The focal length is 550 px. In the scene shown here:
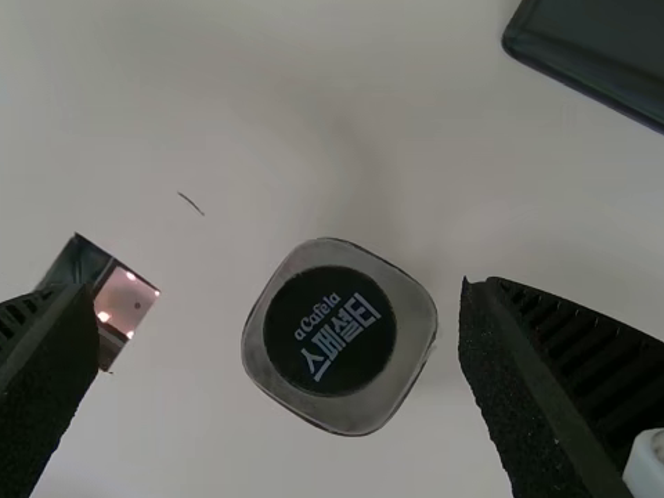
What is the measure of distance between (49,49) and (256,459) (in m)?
0.305

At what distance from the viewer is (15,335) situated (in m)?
0.092

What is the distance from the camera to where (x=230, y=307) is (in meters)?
0.327

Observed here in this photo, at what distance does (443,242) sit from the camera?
32.5cm

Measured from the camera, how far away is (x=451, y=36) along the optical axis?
350 mm

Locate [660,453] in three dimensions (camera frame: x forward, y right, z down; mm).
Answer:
(63, 38, 24)

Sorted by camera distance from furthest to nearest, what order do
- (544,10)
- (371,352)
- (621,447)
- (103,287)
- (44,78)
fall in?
(44,78)
(103,287)
(544,10)
(371,352)
(621,447)

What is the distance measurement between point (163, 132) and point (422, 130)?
0.165 meters

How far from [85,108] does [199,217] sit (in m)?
0.112

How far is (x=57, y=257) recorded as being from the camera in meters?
0.340

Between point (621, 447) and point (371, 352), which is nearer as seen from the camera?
point (621, 447)

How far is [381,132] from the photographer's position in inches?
13.42

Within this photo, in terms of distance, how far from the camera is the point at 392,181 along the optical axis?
33.4cm

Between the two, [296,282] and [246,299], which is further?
[246,299]

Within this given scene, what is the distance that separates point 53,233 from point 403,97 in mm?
239

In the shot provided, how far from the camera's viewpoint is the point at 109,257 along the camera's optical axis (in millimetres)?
338

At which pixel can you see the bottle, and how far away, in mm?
(329, 332), 157 mm

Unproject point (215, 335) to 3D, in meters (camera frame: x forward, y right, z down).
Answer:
(0.324, -0.070, 0.052)
